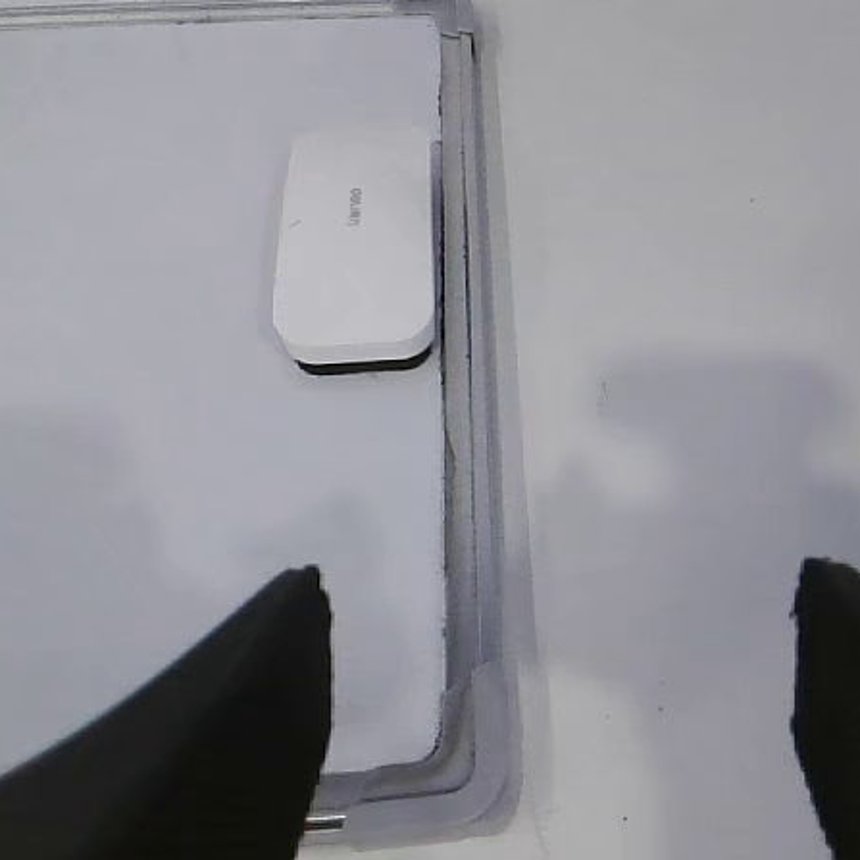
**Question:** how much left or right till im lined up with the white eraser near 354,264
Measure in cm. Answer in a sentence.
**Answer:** The off-center distance of the white eraser near 354,264 from the gripper centerline is 8 cm left.

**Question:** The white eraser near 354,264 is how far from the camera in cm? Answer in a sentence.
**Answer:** Along the camera's viewing axis, the white eraser near 354,264 is 37 cm out.

